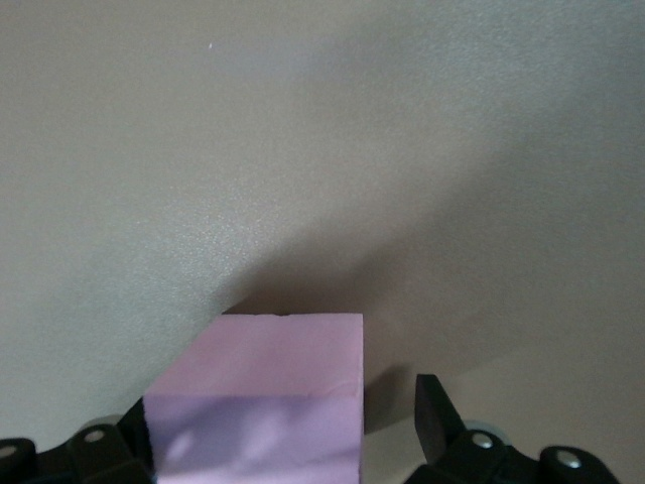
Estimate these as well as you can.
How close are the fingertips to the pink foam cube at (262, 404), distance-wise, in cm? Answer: 6.2 cm.
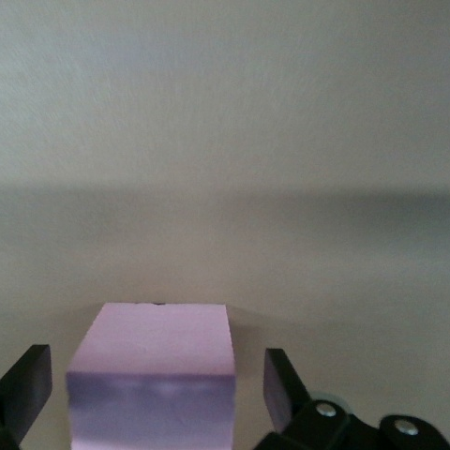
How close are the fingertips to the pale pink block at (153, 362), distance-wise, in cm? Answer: 3.9 cm.
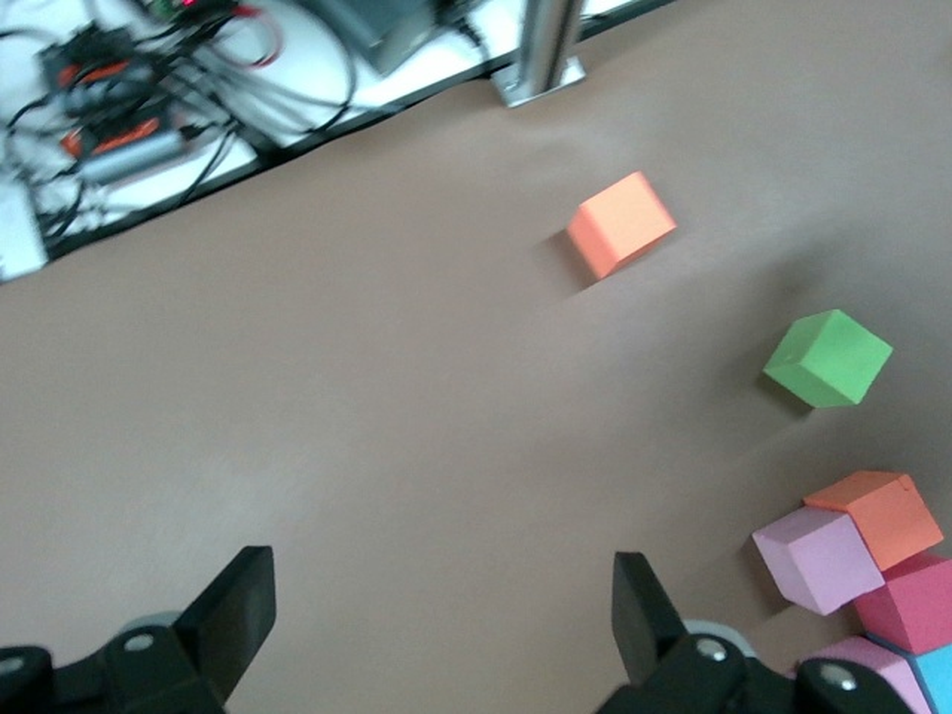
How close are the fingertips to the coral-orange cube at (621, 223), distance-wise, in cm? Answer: 39.9 cm.
